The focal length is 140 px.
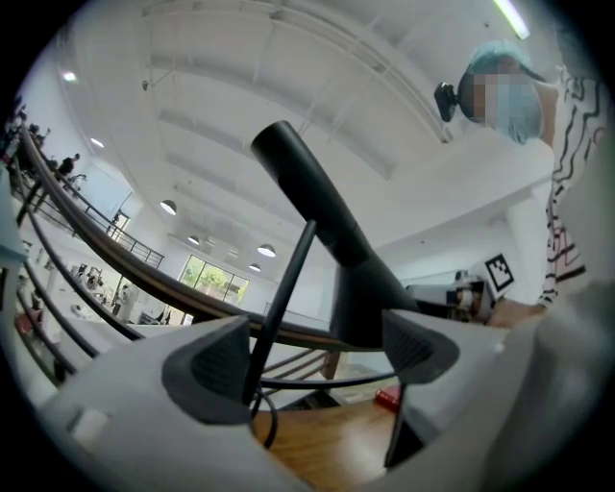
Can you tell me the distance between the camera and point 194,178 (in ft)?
11.374

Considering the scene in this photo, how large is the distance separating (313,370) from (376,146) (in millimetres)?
3843

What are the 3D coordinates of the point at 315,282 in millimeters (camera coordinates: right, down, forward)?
(66, 1069, 3883)

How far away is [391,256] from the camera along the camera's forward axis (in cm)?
382.8

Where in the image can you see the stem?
(284, 297)

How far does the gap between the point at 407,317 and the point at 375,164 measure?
2.937 m

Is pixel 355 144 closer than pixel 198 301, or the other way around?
pixel 198 301

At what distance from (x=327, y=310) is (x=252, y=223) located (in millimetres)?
3929

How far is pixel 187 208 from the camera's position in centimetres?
436.1

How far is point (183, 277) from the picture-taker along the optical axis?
485.7cm

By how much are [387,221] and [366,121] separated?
1.663 metres

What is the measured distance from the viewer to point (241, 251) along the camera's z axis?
6015 mm

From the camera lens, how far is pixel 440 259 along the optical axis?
9.053 feet

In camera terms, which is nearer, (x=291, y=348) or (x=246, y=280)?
(x=291, y=348)

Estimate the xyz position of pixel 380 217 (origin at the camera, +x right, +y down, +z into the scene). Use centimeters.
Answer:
(120.7, -47.9, 246.6)

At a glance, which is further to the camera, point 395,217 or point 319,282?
point 319,282

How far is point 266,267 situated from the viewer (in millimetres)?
6283

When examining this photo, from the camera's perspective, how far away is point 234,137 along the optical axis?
256.5 centimetres
